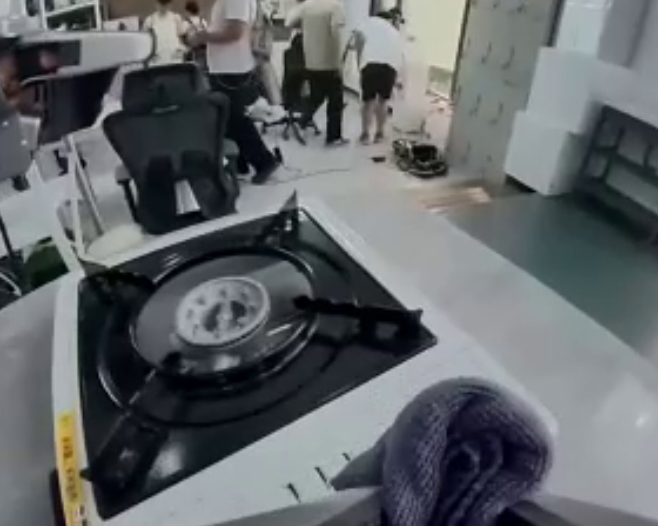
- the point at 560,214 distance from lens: 1965 millimetres
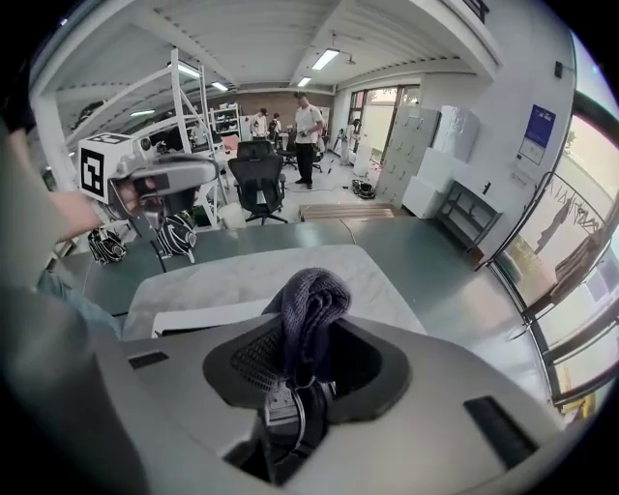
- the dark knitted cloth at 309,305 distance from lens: 85 millimetres
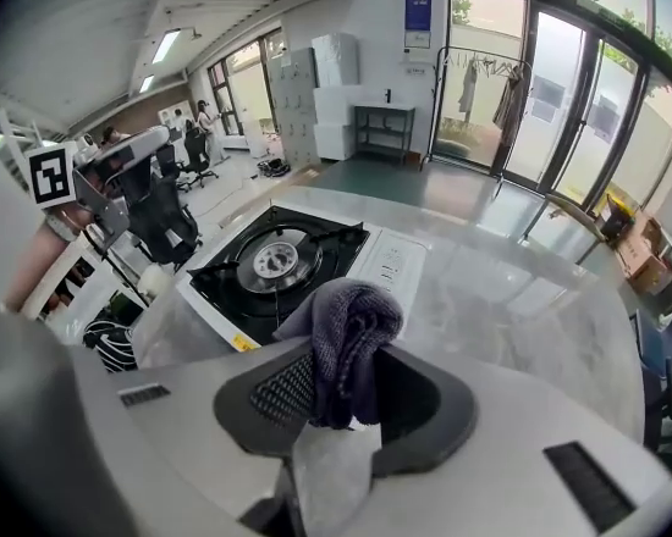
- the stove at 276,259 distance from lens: 271 millimetres
